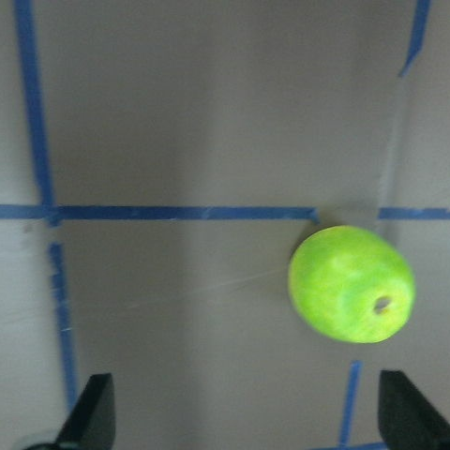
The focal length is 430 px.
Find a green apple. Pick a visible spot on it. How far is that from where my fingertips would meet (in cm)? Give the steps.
Where the fingertips would meet: pixel (243, 382), depth ≈ 16.0 cm
Green apple: pixel (352, 285), depth ≈ 27.3 cm
Ahead = object depth - fingertip depth = 27.3 - 16.0 = 11.3 cm
Right of the fingertips ≈ 7.7 cm
Down from the fingertips ≈ -2.1 cm
Straight-line distance = √(ahead² + right² + down²) = √(11.3² + 7.7² + (-2.1)²) = 13.8 cm
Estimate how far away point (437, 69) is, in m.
0.298
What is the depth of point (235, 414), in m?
0.375
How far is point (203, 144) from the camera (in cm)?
28.7
